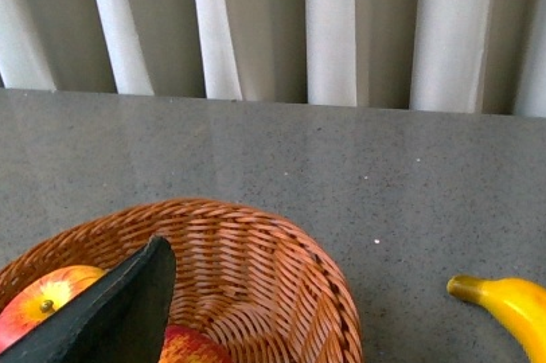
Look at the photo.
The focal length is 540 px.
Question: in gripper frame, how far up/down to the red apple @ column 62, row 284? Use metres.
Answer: 0.160 m down

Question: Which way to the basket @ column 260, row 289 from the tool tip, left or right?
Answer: left

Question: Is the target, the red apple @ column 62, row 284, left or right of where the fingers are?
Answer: left

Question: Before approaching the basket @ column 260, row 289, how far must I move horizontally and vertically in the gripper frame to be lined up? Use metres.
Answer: 0.065 m left and 0.213 m down

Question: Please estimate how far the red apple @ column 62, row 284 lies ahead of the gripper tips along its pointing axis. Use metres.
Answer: 0.154 m

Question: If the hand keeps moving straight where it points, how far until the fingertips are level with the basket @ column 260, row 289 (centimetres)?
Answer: 20.3 cm

